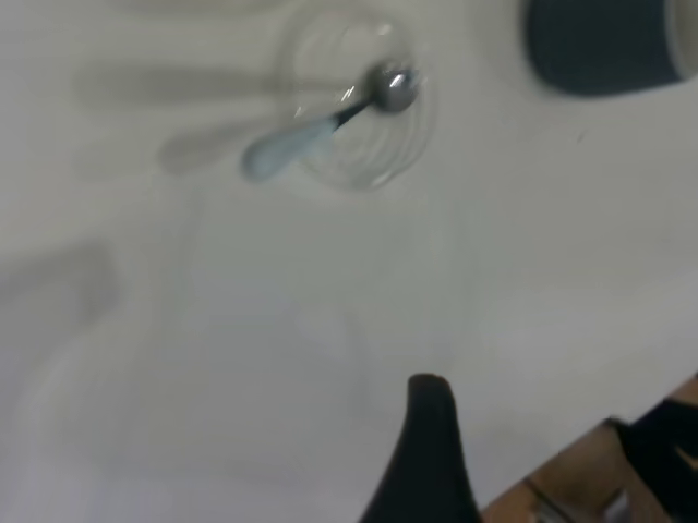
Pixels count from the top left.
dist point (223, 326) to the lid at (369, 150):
12.2cm
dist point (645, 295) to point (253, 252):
44.0cm
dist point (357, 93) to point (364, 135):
2.1cm
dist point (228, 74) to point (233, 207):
5.6cm
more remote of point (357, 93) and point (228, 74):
point (357, 93)
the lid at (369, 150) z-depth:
34.8cm
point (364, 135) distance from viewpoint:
34.5cm
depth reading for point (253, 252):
30.2cm
